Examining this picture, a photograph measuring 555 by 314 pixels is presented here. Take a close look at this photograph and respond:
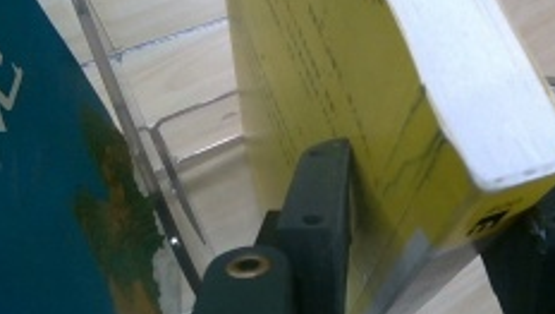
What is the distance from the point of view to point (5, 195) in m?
0.158

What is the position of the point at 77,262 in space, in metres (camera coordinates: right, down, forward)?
(-0.066, 0.036, 0.191)

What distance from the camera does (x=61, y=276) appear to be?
178 millimetres

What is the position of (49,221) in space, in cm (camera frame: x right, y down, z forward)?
(-7.0, 2.0, 17.8)

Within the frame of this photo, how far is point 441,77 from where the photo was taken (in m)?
0.067

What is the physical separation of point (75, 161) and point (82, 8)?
0.054m

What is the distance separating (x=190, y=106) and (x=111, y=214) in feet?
0.370

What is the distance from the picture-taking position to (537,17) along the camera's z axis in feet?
0.641

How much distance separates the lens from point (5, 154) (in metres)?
0.161

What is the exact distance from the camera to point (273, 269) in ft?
0.226

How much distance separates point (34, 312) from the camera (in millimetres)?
160

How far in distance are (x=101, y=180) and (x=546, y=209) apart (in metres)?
0.184

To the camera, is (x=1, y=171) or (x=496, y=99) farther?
(x=1, y=171)

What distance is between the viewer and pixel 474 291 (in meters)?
0.269

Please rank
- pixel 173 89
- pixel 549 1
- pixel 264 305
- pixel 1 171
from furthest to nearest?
pixel 173 89
pixel 549 1
pixel 1 171
pixel 264 305

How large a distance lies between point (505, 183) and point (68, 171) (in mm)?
168

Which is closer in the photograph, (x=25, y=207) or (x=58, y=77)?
(x=25, y=207)

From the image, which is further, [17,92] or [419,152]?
[17,92]

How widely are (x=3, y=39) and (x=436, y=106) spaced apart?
0.141 m

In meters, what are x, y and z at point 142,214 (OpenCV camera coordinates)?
(-0.062, 0.027, 0.262)

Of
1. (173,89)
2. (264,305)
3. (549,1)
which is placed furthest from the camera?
(173,89)

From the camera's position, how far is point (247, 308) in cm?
6.3

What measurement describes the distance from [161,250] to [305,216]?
0.687 ft
